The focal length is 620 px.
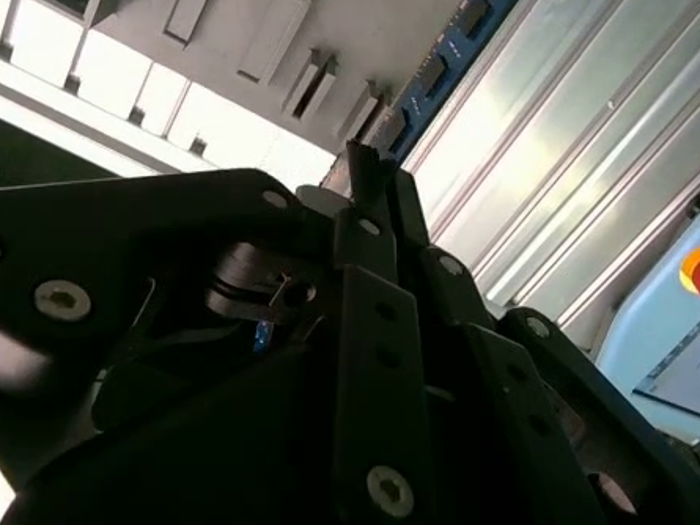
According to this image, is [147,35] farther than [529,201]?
No

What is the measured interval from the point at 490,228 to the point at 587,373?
29.4cm

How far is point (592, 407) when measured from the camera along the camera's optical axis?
0.11 metres

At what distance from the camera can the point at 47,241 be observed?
3.07 inches

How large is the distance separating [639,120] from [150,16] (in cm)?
28.2

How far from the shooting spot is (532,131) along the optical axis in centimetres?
36.6

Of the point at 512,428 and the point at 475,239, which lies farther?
the point at 475,239

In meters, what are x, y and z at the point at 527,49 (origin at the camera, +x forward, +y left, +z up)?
(0.339, -0.097, 0.117)

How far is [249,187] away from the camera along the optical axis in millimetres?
111

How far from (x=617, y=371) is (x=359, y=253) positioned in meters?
0.37

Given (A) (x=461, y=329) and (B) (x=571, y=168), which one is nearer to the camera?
(A) (x=461, y=329)

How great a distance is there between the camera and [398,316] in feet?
0.31

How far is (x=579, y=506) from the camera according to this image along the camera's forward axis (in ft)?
0.25

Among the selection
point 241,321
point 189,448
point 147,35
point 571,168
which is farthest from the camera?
point 571,168

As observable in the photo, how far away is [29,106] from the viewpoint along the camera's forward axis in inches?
13.92

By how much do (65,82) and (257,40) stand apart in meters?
0.12

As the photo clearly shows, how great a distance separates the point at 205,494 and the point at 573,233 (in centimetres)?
38.0

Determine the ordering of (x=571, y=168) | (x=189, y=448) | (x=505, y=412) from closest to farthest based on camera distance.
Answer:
(x=189, y=448), (x=505, y=412), (x=571, y=168)

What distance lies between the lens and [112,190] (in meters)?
0.09

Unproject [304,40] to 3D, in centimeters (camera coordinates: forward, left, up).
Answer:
(32.9, 2.5, 12.0)

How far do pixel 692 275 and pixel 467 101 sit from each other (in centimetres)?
17.0

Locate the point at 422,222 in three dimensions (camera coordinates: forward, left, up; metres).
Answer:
(0.145, -0.017, 0.009)

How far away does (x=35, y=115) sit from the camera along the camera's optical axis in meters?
0.35
